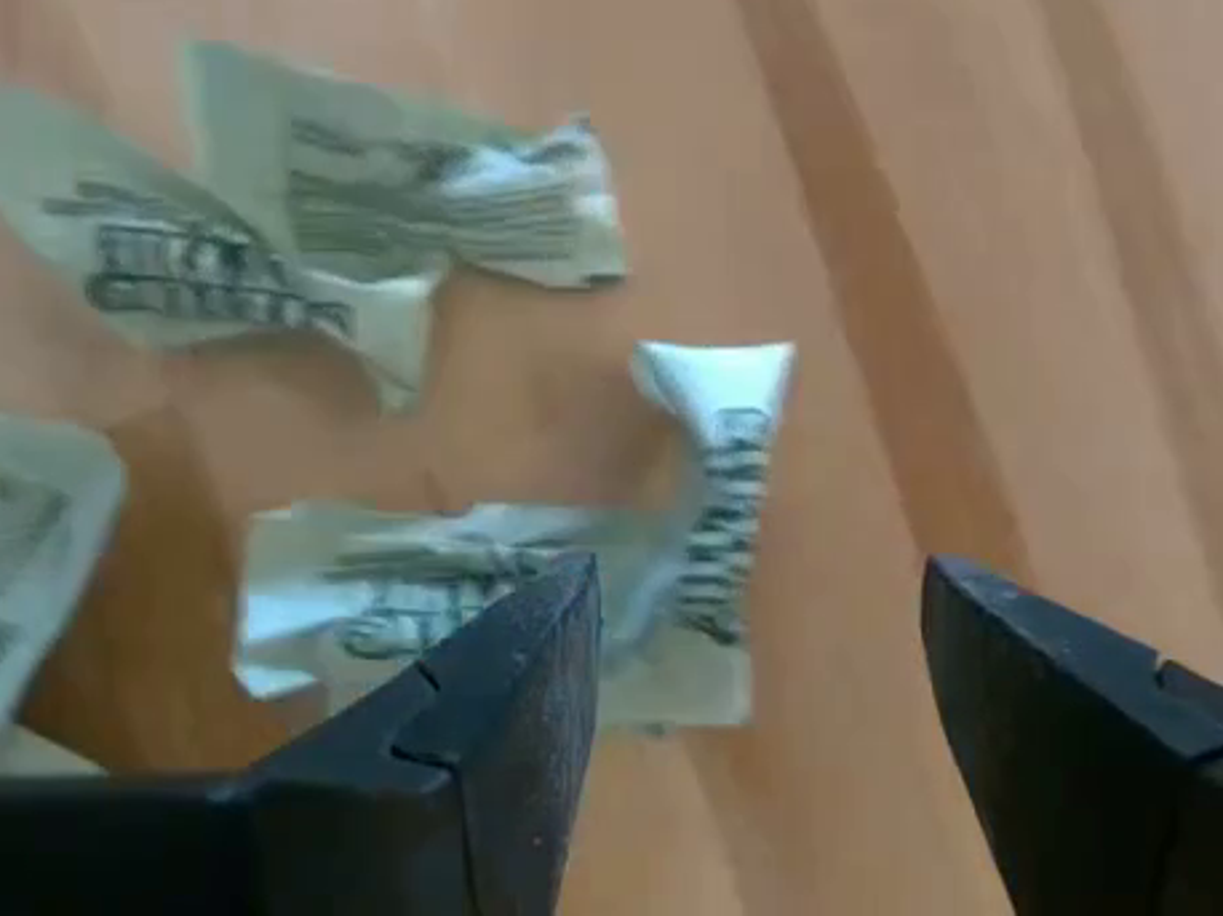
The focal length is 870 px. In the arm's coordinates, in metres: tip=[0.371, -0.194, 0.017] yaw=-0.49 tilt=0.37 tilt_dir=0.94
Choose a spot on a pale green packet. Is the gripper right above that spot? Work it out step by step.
Pale green packet: at (388, 182)
Spot straight below the gripper: (755, 569)
Gap right in the picture: about -0.050 m
Gap up in the picture: about 0.051 m
Picture right, in the arm's axes = (cos(yaw), sin(yaw)) = (cos(-0.49), sin(-0.49)) = (0.882, -0.471)
Picture up, in the arm's axes = (-sin(yaw), cos(yaw)) = (0.471, 0.882)
Move = gap right * picture right + gap up * picture up = -0.050 * (0.882, -0.471) + 0.051 * (0.471, 0.882) = (-0.020, 0.069) m
Goal = tip + move = (0.371, -0.194) + (-0.020, 0.069) = (0.351, -0.125) m
Length of the move = sqrt((-0.020)^2 + 0.069^2) = 0.072 m
Lined up (within 0.02 m)? 0.072 >= 0.02, so no
